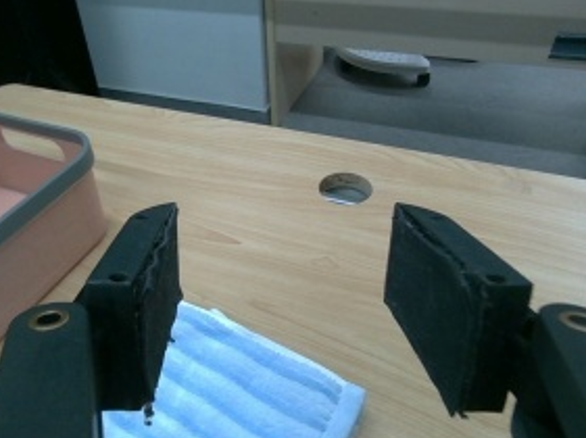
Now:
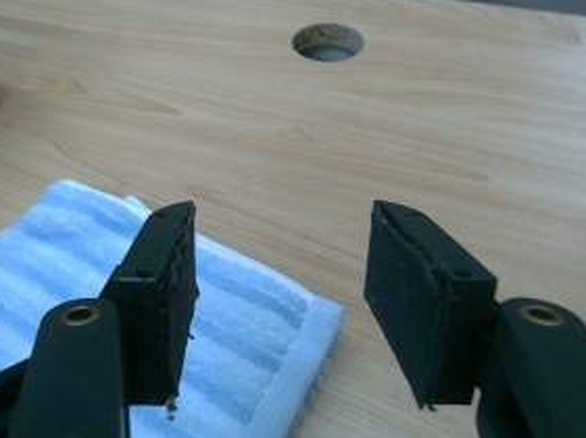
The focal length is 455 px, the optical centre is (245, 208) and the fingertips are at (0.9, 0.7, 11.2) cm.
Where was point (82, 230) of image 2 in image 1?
[185, 334]
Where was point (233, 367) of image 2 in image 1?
[295, 429]
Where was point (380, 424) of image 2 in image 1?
out of view
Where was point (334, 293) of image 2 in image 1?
[359, 380]
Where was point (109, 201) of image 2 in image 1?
[202, 313]
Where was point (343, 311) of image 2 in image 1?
[365, 393]
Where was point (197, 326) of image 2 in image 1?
[269, 401]
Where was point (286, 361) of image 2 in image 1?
[330, 425]
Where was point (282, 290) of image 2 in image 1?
[325, 378]
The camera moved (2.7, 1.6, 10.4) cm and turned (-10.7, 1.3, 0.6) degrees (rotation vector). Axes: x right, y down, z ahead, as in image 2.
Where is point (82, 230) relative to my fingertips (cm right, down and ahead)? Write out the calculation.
Match in image 1: (185, 334)
Lens distortion: small
Corrected for the turn = (185, 334) rotated by (10.7, -1.3, -0.6) degrees = (177, 247)
Shift in x = 177 - 82 = 95 px
Pixels from centre = 177 - 245 = -68 px
Depth = (focal length * move right - pixels from centre * move ahead) / shift = (455 * 2.7 - (-68) * 10.4) / 95 = (1228.5 - (-707.2)) / 95 = 1935.7 / 95 = 20.4 cm
Right of the camera = (x - centre x) * depth / focal length = (82 - 245) * 20.4 / 455 = -7.3 cm
Down from the camera = (y - centre y) * depth / focal length = (230 - 208) * 20.4 / 455 = 1.0 cm
From the fingertips = (right, down, depth) - fingertips = (-7.3, 1.0, 20.4) - (0.9, 0.7, 11.2) = (-8.2, 0.3, 9.2) cm
Between the fingers? no
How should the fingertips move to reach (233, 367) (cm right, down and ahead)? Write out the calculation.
Match in image 1: (295, 429)
Lens distortion: small
Corrected for the turn = (295, 429) rotated by (10.7, -1.3, -0.6) degrees = (283, 331)
Shift in x = 283 - 233 = 50 px
Pixels from centre = 283 - 245 = 38 px
Depth = (focal length * move right - pixels from centre * move ahead) / shift = (455 * 2.7 - 38 * 10.4) / 50 = (1228.5 - 395.2) / 50 = 833.3 / 50 = 16.7 cm
Right of the camera = (x - centre x) * depth / focal length = (233 - 245) * 16.7 / 455 = -0.4 cm
Down from the camera = (y - centre y) * depth / focal length = (367 - 208) * 16.7 / 455 = 5.8 cm
From the fingertips = (right, down, depth) - fingertips = (-0.4, 5.8, 16.7) - (0.9, 0.7, 11.2) = (-1.3, 5.1, 5.5) cm
Between the fingers? no
